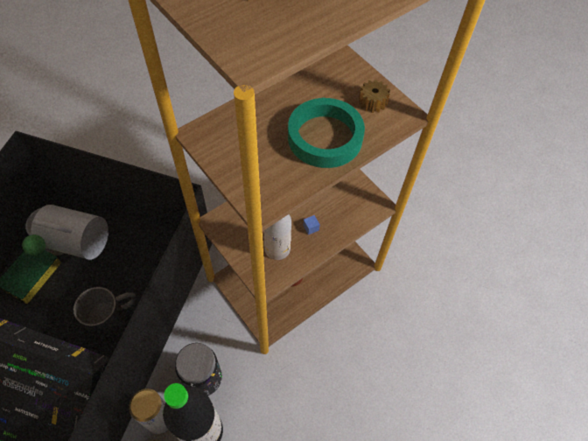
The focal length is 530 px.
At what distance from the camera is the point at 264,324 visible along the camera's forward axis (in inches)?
35.67

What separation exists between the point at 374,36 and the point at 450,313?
2.774 ft

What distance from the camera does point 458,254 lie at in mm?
1181

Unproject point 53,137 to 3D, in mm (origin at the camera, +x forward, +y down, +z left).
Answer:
(1319, -207, 600)

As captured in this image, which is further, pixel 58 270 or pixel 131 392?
pixel 58 270

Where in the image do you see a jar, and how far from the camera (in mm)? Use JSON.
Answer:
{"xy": [199, 367], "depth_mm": 926}

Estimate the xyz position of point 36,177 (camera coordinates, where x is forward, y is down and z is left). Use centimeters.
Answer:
(114.7, -9.4, 56.0)

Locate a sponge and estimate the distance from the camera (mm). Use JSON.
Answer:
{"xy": [28, 275], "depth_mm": 1094}

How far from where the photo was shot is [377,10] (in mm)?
495

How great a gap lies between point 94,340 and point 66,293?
12.7 centimetres

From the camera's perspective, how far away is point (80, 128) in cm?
133.7

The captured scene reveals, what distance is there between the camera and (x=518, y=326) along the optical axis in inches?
43.25

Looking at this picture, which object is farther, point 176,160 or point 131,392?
point 131,392

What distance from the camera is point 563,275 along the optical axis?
1.161 meters

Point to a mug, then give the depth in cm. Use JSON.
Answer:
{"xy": [71, 231], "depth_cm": 99.0}

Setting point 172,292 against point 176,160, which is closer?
point 176,160

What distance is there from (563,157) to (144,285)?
104.6cm

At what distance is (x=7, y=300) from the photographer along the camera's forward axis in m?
1.096

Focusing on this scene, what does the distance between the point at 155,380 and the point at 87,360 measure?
0.193 m

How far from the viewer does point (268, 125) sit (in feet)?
2.391
